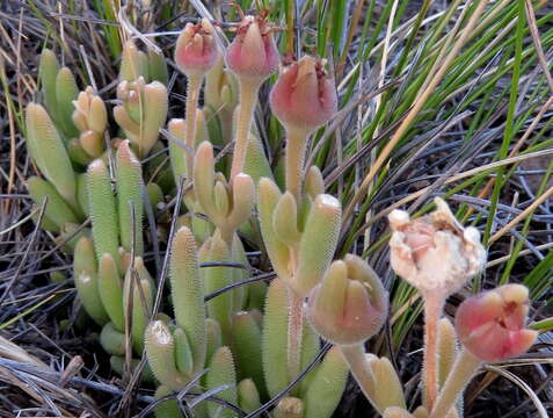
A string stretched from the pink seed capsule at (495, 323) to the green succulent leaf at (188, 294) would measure 5.7 cm.
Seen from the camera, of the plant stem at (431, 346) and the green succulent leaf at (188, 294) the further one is the green succulent leaf.
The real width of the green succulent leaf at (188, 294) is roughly 0.5 cm.
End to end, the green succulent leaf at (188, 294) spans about 2.2 cm.
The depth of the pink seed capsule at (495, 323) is 14.0 cm.
